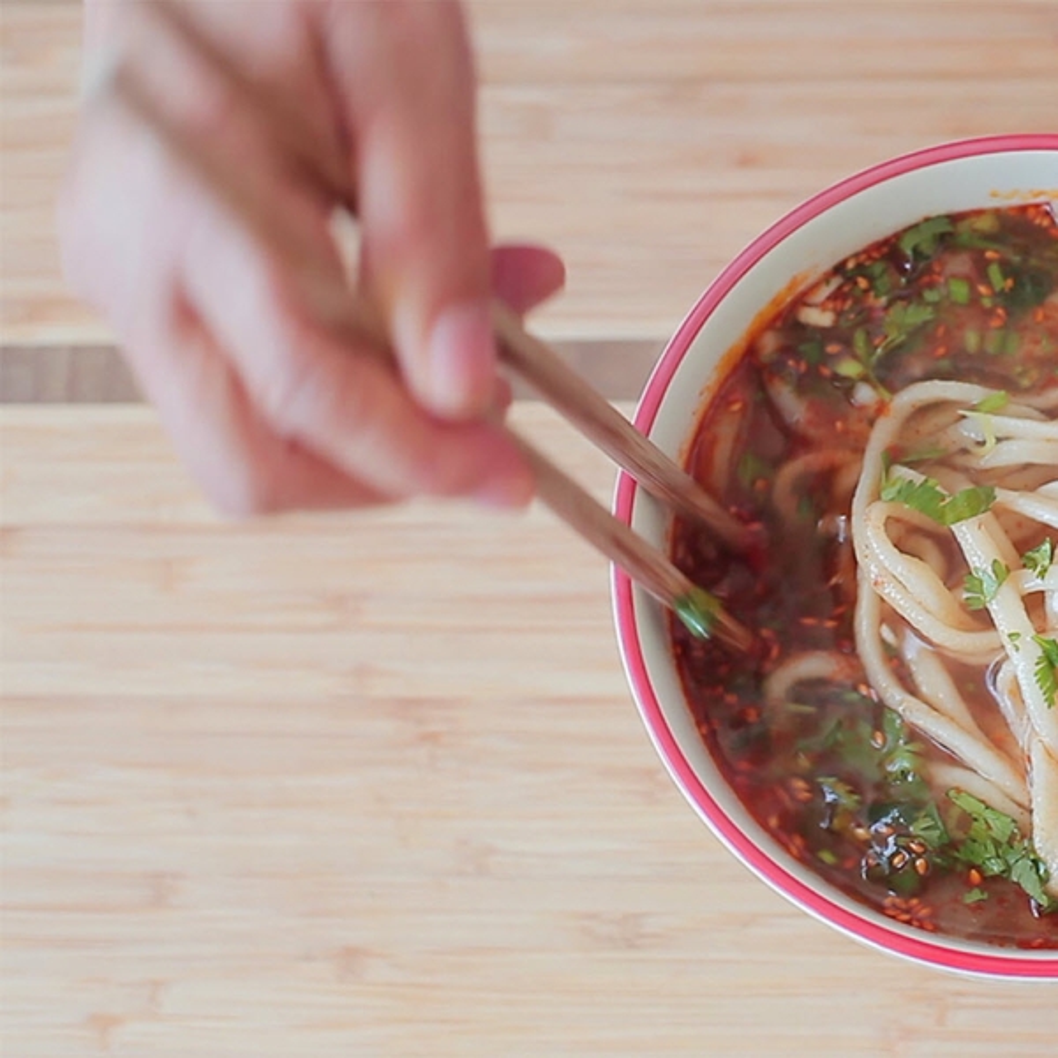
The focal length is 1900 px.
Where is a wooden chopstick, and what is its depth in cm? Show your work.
Position in the image: (376, 335)
Edge pixels: (111, 81), (746, 648)
Apparent size = √((746 - 111)² + (648 - 81)²) = 851 px
True size ≈ 14.4 cm
Distance = focal length · true size / apparent size = 1900 · 14.4 / 851 = 32.2 cm
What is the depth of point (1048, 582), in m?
0.470
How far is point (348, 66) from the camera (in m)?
0.332
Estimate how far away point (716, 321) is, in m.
0.460
